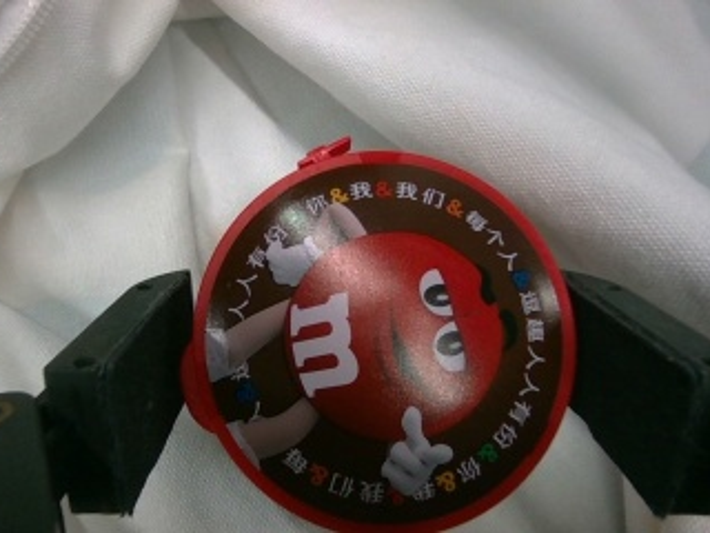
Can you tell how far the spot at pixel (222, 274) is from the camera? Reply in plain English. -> The spot at pixel (222, 274) appears at a camera distance of 0.080 m.
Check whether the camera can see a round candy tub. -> yep
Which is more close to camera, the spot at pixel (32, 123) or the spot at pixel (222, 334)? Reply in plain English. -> Looking at the spot at pixel (32, 123) and the spot at pixel (222, 334), what sits nearer the lens is the spot at pixel (222, 334).
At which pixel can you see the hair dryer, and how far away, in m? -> I can't spot any hair dryer.
